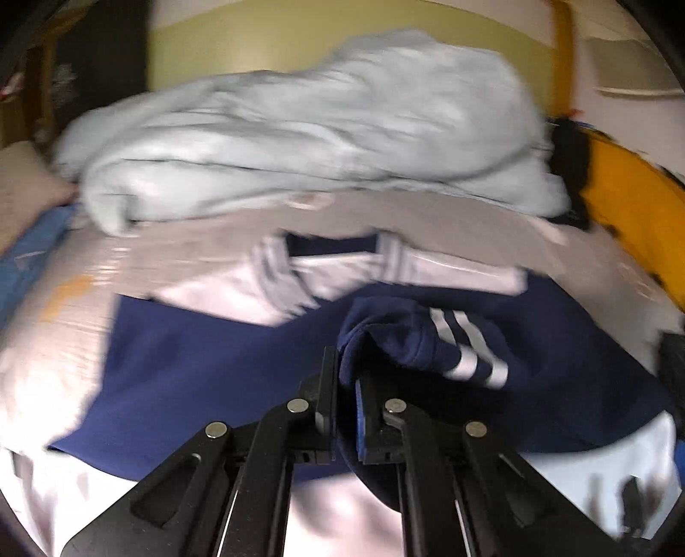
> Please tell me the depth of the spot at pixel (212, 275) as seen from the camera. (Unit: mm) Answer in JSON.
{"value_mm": 291}
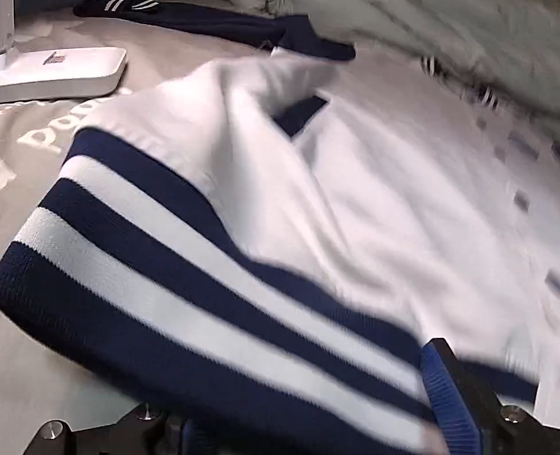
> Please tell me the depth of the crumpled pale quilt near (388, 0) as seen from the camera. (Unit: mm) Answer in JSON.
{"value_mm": 561}
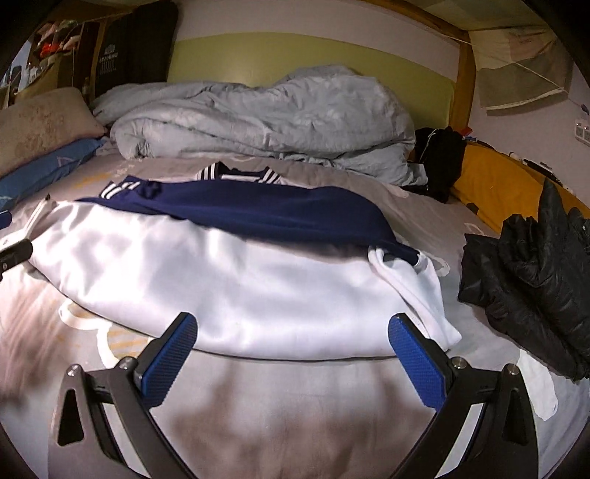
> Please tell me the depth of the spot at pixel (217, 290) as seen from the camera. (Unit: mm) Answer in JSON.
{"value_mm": 199}
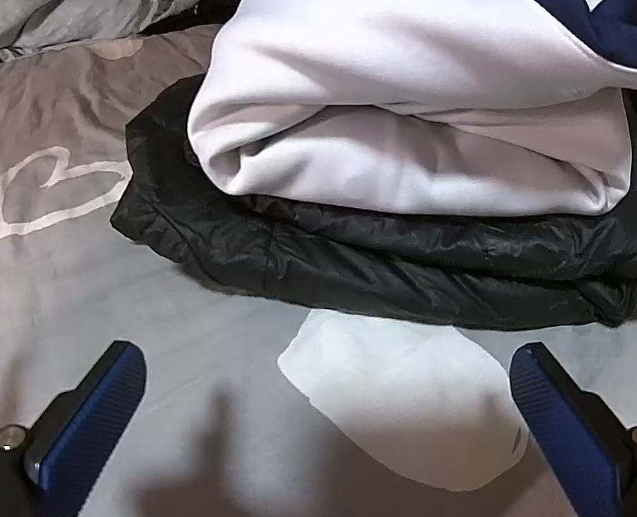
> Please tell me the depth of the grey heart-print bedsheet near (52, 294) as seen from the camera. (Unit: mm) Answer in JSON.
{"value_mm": 205}
